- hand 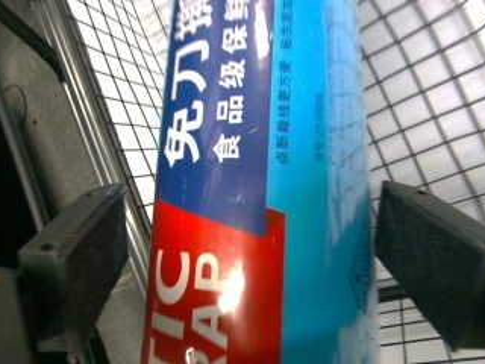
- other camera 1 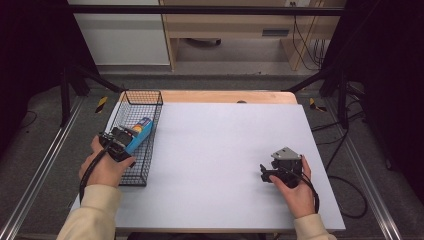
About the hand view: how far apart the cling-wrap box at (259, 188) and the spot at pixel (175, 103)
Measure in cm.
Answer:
3.3
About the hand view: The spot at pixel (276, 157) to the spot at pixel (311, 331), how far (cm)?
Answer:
3.9
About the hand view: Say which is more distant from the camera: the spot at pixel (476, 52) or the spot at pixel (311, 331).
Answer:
spot at pixel (476, 52)
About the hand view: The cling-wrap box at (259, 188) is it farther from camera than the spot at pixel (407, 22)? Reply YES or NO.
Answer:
NO
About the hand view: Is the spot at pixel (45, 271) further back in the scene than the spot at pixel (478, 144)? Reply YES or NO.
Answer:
NO
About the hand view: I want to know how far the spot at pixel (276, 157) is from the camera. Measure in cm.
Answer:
7.7
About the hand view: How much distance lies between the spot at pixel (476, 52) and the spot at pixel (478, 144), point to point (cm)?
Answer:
4.1
